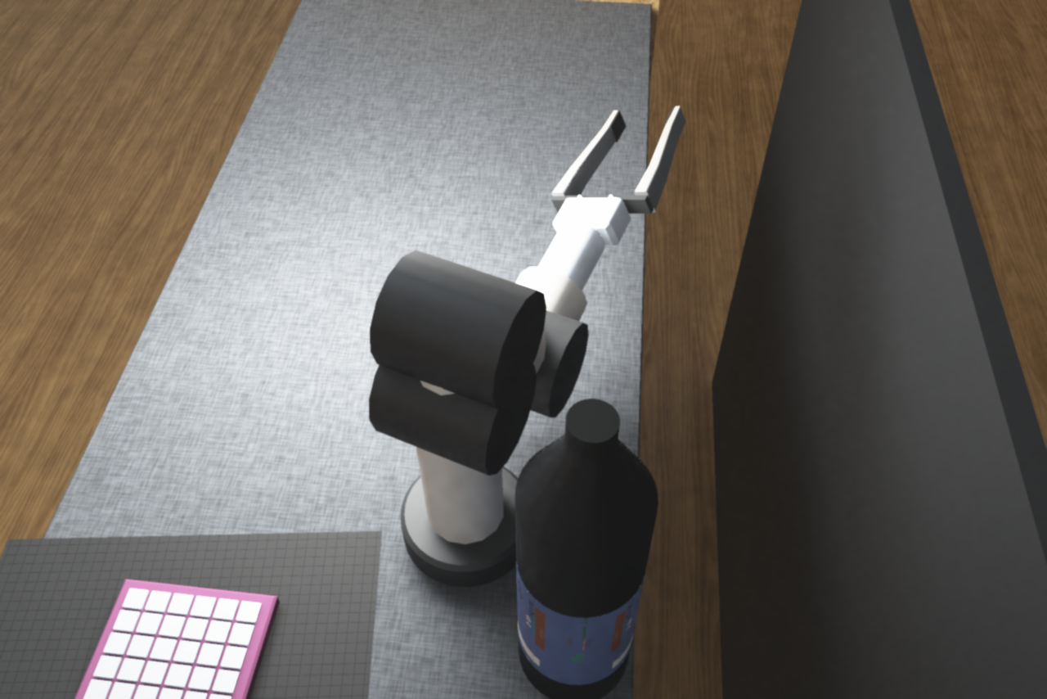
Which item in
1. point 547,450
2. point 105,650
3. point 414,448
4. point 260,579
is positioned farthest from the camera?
point 414,448

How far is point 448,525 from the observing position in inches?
29.99

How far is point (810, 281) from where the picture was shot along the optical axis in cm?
119.6

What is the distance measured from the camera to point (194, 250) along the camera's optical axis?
105.9 cm

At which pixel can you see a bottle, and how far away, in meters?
(581, 555), 0.552 meters

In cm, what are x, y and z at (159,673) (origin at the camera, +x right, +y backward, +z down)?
(-28.0, -73.1, 25.0)

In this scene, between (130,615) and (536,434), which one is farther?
(536,434)

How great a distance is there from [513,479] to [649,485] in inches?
10.43

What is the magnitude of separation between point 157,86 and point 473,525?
8.091 ft

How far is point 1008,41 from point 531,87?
231.9 centimetres

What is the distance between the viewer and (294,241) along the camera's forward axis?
3.500 feet

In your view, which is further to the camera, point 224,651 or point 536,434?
point 536,434

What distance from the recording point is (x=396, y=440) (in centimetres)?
89.1

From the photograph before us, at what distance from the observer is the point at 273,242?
1066mm

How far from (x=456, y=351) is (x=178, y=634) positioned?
0.353 metres

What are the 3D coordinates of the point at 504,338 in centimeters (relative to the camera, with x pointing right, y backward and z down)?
(-1.2, -59.6, -0.7)

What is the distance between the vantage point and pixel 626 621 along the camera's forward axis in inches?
25.49

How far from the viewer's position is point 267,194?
1.120 metres
